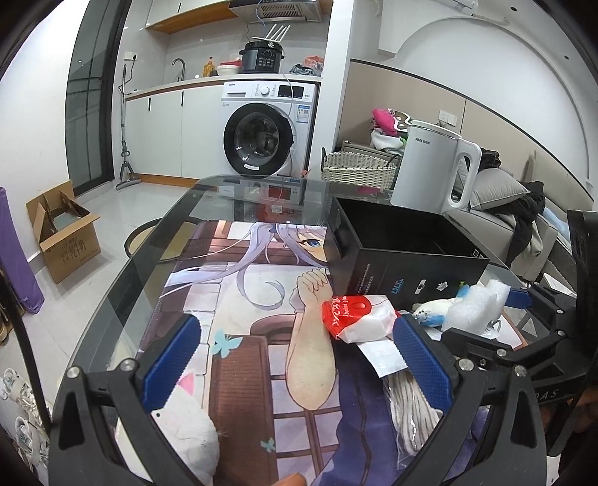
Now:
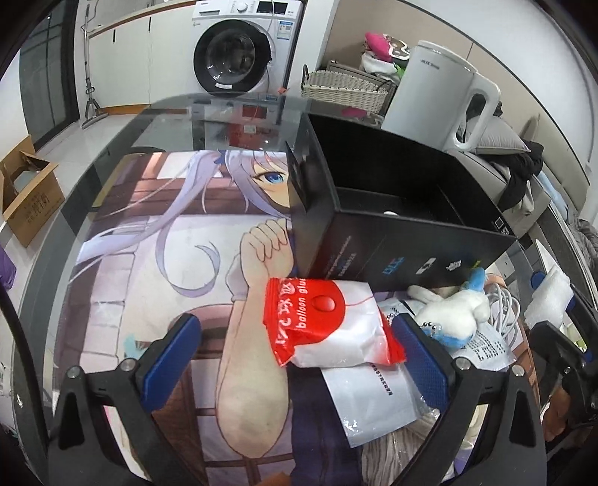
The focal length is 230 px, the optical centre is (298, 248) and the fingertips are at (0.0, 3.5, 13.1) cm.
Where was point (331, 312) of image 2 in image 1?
[363, 309]
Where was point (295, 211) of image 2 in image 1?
[330, 263]
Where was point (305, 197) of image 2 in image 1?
[340, 249]
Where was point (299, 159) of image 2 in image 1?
[334, 228]
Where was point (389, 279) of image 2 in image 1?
[398, 298]
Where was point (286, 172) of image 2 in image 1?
[322, 239]
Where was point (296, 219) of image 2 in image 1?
[332, 268]
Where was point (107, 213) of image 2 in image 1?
[190, 256]
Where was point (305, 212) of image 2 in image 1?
[340, 258]
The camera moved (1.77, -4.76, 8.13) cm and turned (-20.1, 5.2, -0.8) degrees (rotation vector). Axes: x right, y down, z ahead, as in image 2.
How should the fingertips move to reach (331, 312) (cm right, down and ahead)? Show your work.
In image 1: (363, 309)
Lens distortion: small
Without the rotation = (363, 309) rotated by (20.1, -5.2, 0.8) degrees = (339, 227)
Disparity in y = 227 - 312 = -85 px
Pixels from centre = 227 - 248 = -21 px
Depth = (focal length * move down - pixels from centre * move ahead) / disparity = (230 * (-4.76) - (-21) * 8.13) / (-85) = (-1094.8 - (-170.73)) / (-85) = -924.07 / (-85) = 10.9 cm
Right of the camera = (x - centre x) * depth / focal length = (331 - 298) * 10.9 / 230 = 1.6 cm
Down from the camera = (y - centre y) * depth / focal length = (312 - 248) * 10.9 / 230 = 3.0 cm
Offset = (right, down, depth) - fingertips = (1.6, 3.0, 10.9) - (0.0, 3.5, 13.1) = (1.6, -0.5, -2.2) cm
Would the fingertips close on that exact spot? yes
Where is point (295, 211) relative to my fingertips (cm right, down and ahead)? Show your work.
In image 1: (330, 263)
Lens distortion: small
Without the rotation = (330, 263) rotated by (20.1, -5.2, 0.8) degrees = (310, 181)
Disparity in y = 181 - 211 = -30 px
Pixels from centre = 181 - 248 = -67 px
Depth = (focal length * move down - pixels from centre * move ahead) / disparity = (230 * (-4.76) - (-67) * 8.13) / (-30) = (-1094.8 - (-544.71)) / (-30) = -550.09 / (-30) = 18.3 cm
Right of the camera = (x - centre x) * depth / focal length = (295 - 298) * 18.3 / 230 = -0.2 cm
Down from the camera = (y - centre y) * depth / focal length = (211 - 248) * 18.3 / 230 = -2.9 cm
Offset = (right, down, depth) - fingertips = (-0.2, -2.9, 18.3) - (0.0, 3.5, 13.1) = (-0.2, -6.4, 5.2) cm
Would the fingertips close on that exact spot? no
